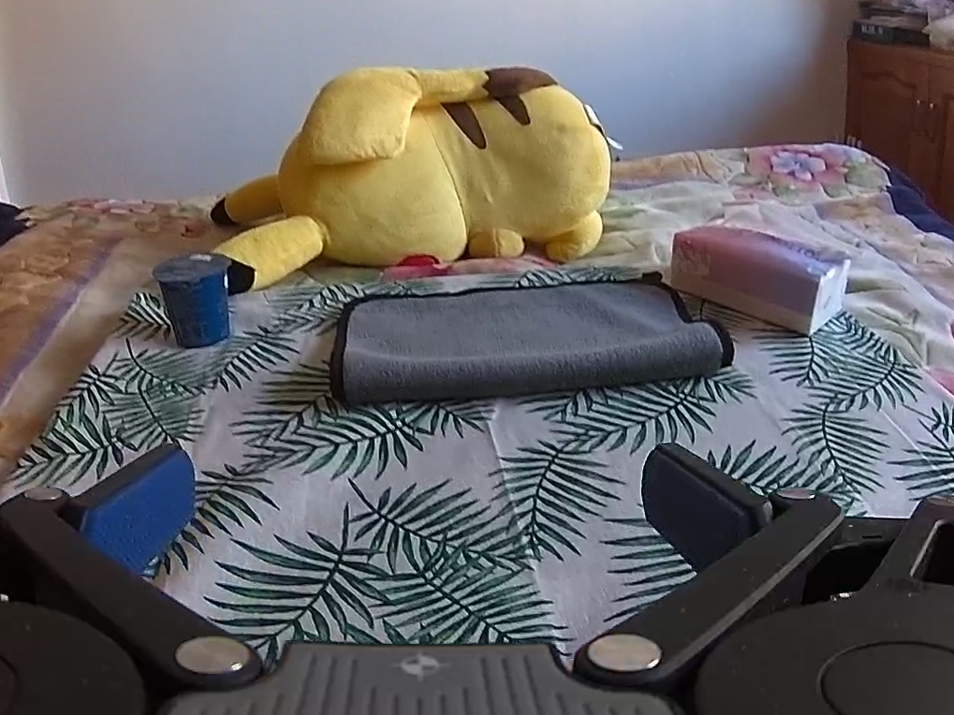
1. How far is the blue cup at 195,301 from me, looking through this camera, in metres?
Roughly 0.558 m.
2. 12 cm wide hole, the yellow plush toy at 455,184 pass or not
no
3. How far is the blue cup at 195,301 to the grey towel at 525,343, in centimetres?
About 27.1 cm.
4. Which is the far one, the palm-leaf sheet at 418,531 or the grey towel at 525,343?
Looks like the grey towel.
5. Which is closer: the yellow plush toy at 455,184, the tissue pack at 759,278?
the tissue pack
